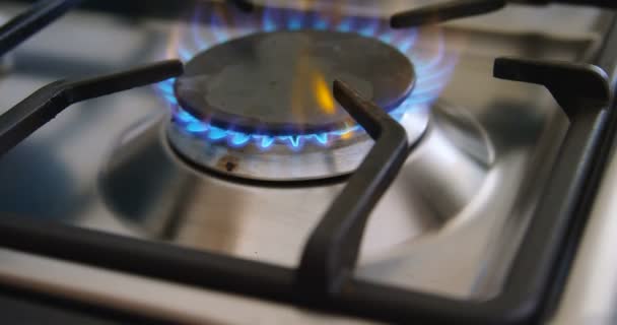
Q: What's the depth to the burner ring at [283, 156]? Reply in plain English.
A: 30.2 centimeters or so.
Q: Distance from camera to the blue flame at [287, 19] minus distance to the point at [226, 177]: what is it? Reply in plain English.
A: The blue flame at [287, 19] sits 10.0 centimeters further back.
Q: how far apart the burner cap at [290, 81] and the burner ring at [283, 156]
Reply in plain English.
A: About 3.3 centimeters apart.
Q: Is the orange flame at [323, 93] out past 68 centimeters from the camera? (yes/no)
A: No.
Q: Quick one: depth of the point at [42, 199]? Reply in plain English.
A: About 31.0 centimeters.
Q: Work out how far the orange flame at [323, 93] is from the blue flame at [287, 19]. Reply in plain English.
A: About 9.2 centimeters.
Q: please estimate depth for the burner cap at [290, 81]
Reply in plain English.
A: Looks like 32.5 centimeters.
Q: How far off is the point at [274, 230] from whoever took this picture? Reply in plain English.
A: Its depth is about 28.8 centimeters.
